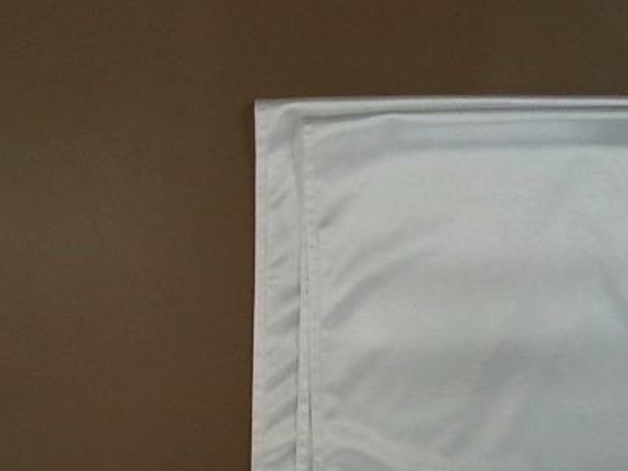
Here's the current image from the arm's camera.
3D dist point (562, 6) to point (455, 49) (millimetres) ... 104
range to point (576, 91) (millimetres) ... 579
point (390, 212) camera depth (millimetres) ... 558
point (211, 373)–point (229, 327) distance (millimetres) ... 47
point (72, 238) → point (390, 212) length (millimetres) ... 293
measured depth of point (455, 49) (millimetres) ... 570
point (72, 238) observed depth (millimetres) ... 533
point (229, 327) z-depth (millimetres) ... 543
